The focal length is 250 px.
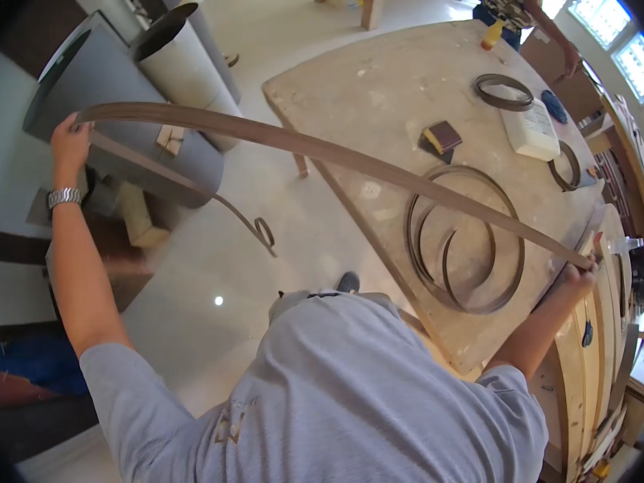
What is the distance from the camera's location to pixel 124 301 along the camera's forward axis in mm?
1309

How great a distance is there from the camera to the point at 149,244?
49.93 inches

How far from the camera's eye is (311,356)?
0.282m

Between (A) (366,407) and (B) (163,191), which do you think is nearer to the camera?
(A) (366,407)

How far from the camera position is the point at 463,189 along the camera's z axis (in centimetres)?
59.0

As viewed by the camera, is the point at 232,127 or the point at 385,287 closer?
the point at 232,127

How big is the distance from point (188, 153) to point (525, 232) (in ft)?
4.118

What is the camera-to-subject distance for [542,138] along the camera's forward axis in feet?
1.699

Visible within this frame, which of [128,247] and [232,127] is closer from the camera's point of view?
[232,127]

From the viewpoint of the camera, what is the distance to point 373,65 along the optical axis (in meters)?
0.647

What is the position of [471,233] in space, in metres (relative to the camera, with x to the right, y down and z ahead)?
(0.390, -0.021, 0.563)

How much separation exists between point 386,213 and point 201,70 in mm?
1011

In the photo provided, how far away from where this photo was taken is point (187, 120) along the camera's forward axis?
195 mm

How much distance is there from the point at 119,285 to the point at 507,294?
2.033 meters

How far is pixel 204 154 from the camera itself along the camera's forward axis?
1147 millimetres

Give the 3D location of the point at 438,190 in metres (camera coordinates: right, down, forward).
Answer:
(0.143, -0.063, 0.278)

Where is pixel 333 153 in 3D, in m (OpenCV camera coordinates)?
(0.012, -0.091, 0.248)

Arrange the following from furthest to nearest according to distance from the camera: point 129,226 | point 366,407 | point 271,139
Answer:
point 129,226 > point 271,139 > point 366,407

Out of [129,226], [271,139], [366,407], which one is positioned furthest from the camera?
[129,226]

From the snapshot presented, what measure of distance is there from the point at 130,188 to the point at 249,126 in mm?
1407

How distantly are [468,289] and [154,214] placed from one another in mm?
1569

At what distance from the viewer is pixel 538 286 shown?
518mm

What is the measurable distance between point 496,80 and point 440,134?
1.392ft
